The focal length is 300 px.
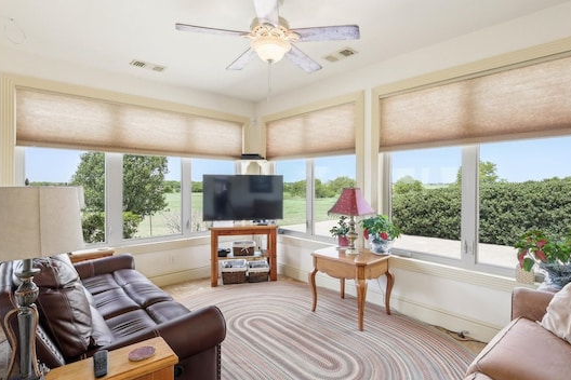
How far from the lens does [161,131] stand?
4145 mm

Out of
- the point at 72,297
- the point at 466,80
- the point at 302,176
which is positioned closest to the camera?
the point at 72,297

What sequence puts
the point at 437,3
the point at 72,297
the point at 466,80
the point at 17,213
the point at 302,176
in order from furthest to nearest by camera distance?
the point at 302,176 → the point at 466,80 → the point at 437,3 → the point at 72,297 → the point at 17,213

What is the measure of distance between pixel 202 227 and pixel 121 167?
137cm

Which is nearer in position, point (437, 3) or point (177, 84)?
point (437, 3)

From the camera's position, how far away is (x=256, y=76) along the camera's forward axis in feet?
12.4

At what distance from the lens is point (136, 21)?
255 cm

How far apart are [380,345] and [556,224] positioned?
172cm

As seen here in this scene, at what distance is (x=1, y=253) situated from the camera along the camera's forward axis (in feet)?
3.49

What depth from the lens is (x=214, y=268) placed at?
13.4ft

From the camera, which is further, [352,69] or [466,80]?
[352,69]

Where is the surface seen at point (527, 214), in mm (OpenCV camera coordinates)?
(2046, 205, 2464)

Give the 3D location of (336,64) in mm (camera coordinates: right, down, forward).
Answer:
(586, -1421, 3389)

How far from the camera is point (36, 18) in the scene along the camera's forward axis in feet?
8.37

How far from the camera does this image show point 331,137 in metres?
3.89

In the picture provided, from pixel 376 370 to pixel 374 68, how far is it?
9.63 ft

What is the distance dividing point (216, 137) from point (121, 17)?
222 centimetres

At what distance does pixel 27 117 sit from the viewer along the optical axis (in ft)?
10.8

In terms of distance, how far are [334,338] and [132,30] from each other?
320 cm

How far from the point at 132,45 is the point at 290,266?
330 cm

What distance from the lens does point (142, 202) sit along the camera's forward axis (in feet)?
13.6

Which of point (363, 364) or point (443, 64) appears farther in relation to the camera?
point (443, 64)

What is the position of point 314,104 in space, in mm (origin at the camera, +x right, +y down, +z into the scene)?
(392, -1150, 4036)
